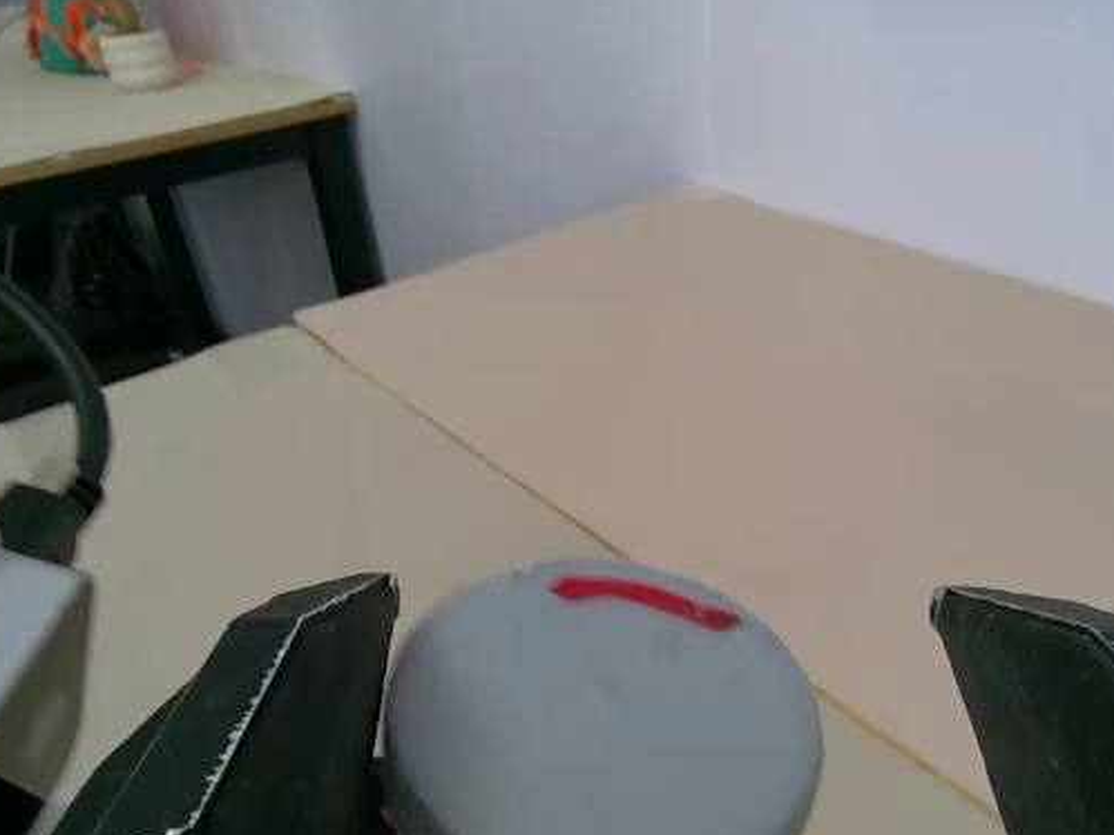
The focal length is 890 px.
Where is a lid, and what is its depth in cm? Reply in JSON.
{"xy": [601, 713], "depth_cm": 8.9}
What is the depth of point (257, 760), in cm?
6.3
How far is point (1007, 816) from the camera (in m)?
0.087
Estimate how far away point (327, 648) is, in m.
0.075
